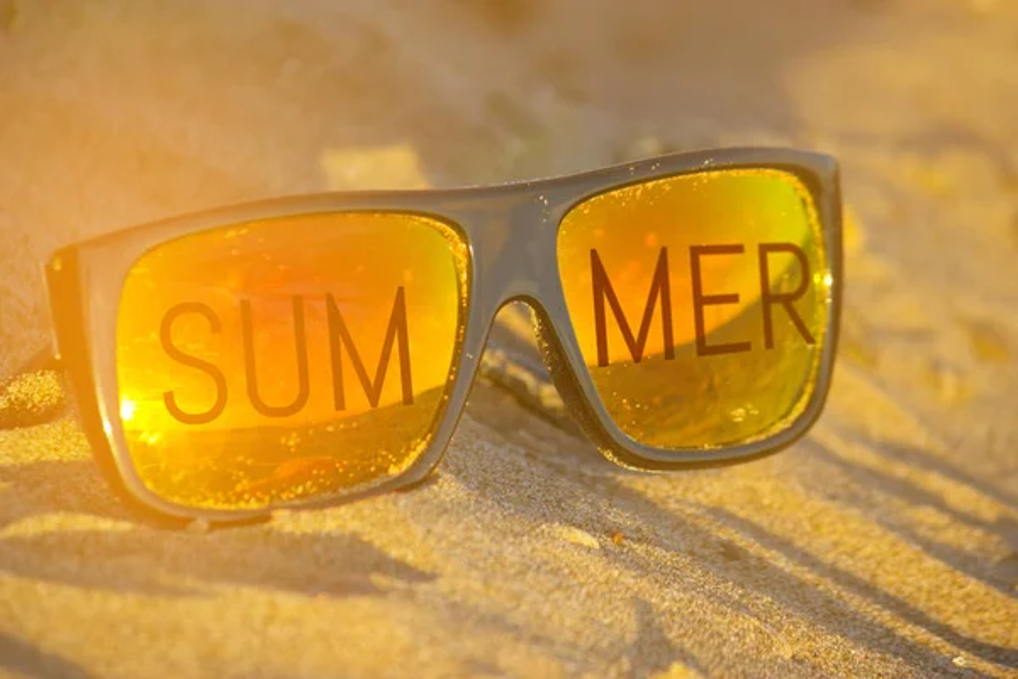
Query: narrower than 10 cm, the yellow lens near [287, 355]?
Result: yes
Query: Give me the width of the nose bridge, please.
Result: I'd say 1.6 cm.
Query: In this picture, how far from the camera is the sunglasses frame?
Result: 27.5 cm.
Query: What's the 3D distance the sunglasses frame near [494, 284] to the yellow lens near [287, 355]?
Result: Best guess: 4.0 cm.
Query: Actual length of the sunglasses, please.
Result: Around 14.0 cm, longest side.
